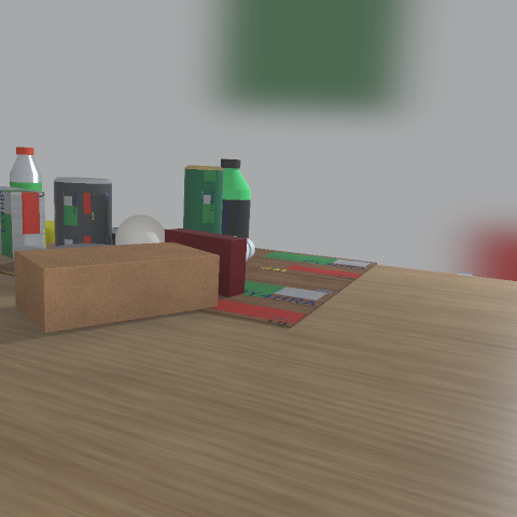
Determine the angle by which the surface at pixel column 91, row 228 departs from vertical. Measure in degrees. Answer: approx. 0 deg
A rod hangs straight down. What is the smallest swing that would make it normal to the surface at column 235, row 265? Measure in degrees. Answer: approx. 90 deg
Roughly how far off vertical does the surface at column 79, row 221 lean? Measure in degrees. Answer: approx. 0 deg
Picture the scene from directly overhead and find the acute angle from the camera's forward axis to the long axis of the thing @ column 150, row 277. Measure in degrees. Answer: approx. 50 deg
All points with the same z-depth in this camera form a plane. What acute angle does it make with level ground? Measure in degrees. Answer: approx. 80 deg
